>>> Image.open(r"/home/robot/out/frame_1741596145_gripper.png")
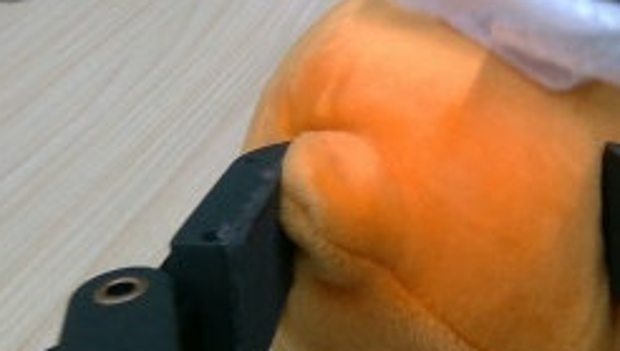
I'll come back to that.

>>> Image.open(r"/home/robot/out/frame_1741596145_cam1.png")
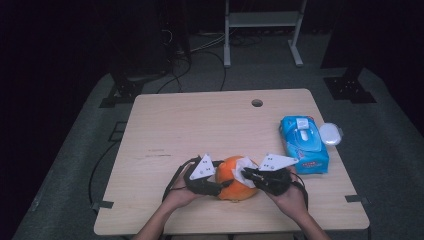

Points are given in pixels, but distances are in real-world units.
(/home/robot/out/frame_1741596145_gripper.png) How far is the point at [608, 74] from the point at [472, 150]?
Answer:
2.8cm
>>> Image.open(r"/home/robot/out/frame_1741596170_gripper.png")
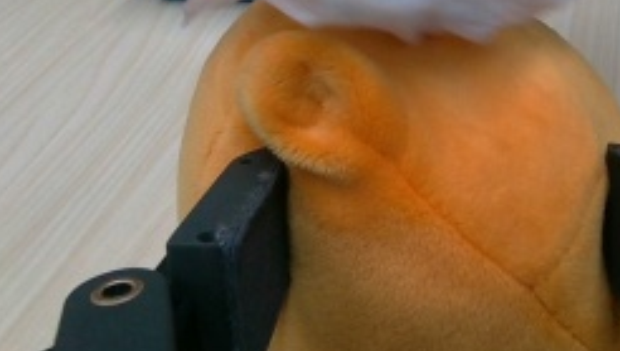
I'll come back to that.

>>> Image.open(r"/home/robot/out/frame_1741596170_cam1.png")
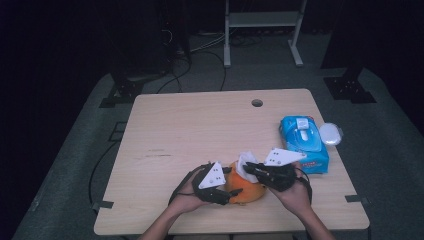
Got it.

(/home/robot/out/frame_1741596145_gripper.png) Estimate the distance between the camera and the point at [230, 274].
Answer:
7.0cm
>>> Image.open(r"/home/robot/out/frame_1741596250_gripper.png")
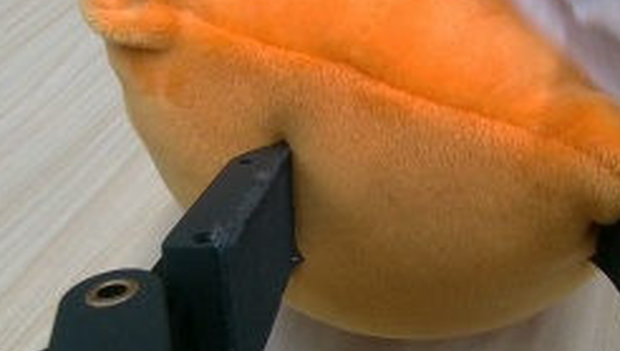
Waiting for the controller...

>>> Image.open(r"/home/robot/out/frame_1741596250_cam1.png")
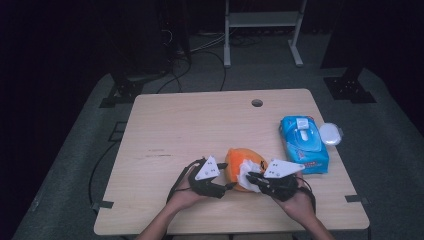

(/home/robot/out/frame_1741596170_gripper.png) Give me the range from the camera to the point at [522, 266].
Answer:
7.9cm
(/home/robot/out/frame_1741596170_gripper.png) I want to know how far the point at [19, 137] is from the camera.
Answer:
31.6cm
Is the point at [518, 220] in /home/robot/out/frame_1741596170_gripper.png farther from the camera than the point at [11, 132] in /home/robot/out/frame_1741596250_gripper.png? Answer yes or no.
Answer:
no
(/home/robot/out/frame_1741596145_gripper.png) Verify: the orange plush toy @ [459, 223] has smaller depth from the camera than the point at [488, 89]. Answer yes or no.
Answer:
yes
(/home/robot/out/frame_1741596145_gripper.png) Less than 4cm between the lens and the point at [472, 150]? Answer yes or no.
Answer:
no
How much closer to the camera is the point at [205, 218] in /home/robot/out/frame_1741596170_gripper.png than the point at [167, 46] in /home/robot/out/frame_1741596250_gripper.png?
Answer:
2.5cm
